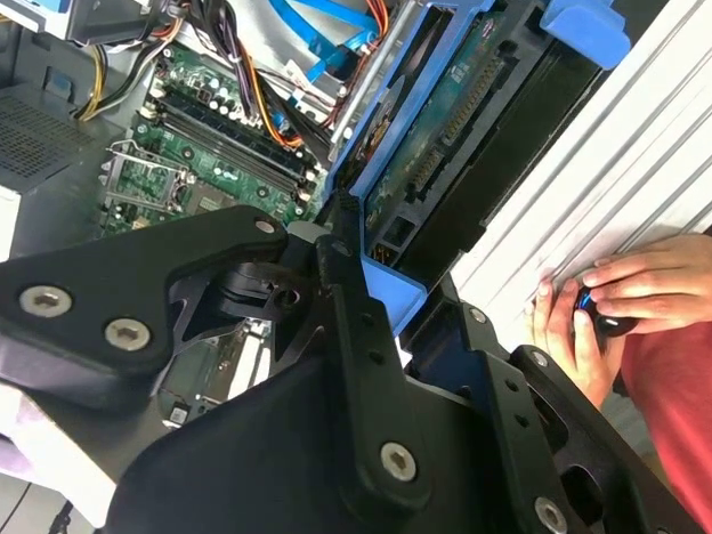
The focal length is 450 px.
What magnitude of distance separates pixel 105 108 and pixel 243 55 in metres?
0.152

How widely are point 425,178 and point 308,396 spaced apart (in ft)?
0.222

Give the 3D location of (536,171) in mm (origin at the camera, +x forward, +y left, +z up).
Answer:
(436, -174, 92)

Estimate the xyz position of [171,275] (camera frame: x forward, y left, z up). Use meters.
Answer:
(0.080, 0.033, -0.002)

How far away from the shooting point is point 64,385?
6.1cm

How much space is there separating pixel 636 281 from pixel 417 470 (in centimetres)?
45.5

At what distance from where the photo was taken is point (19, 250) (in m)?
0.319

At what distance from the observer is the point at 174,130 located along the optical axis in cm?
39.3

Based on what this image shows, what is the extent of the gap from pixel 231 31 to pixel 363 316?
0.946 ft

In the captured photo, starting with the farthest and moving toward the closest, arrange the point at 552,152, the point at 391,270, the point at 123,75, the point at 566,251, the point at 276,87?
the point at 566,251 → the point at 552,152 → the point at 123,75 → the point at 276,87 → the point at 391,270

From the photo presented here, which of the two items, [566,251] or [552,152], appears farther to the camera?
[566,251]

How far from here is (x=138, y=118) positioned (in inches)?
15.54

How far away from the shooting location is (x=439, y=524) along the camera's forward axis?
0.209ft

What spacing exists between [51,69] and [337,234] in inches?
15.83

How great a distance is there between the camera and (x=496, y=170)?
111 millimetres

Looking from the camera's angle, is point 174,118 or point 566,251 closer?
point 174,118

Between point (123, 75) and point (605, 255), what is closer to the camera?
point (123, 75)

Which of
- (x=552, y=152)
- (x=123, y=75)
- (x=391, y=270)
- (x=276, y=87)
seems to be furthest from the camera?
(x=552, y=152)

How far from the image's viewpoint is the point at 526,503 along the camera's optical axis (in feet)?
0.219

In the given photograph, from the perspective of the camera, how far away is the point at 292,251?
11.4 cm

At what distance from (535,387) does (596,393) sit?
456 millimetres

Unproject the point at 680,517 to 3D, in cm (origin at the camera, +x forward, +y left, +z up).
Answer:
(8.3, -6.0, -4.6)

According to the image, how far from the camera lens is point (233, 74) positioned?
37.8cm
